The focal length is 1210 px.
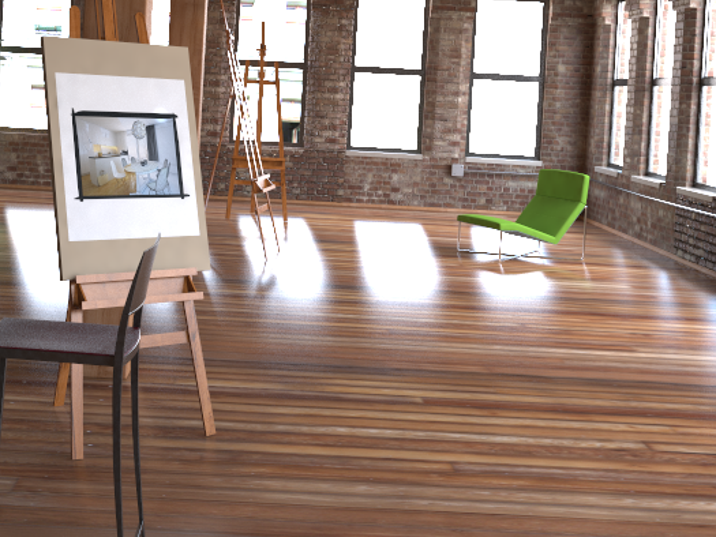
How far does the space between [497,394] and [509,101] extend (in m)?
9.59

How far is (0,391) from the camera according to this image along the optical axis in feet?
11.3

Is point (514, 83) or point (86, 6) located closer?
point (86, 6)

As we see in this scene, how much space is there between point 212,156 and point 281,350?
8.50m

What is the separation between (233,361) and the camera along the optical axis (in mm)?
6270

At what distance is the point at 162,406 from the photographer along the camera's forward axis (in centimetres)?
534

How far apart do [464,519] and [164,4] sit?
11538 millimetres

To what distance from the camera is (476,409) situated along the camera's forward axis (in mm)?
5663

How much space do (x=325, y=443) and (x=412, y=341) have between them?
2178mm

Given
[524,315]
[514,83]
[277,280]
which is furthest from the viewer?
[514,83]

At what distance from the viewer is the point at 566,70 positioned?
1492 cm

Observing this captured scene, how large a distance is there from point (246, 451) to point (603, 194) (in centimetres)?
1013

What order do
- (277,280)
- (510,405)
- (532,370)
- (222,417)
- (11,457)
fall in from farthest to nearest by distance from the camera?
(277,280) → (532,370) → (510,405) → (222,417) → (11,457)

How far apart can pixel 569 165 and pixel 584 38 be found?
5.19 ft

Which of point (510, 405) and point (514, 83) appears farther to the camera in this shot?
point (514, 83)

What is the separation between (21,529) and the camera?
3.84m

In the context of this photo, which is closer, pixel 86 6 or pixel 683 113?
pixel 86 6

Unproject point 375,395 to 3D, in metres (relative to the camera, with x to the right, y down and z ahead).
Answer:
(0.08, 0.59, 5.78)

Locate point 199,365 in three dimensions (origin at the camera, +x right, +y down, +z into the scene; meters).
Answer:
(-0.64, 0.39, 4.96)

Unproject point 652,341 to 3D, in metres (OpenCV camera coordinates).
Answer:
(1.79, 0.43, 7.56)

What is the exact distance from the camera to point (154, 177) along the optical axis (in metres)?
4.87

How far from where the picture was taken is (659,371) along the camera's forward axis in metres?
6.73

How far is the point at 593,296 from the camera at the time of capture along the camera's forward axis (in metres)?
9.15
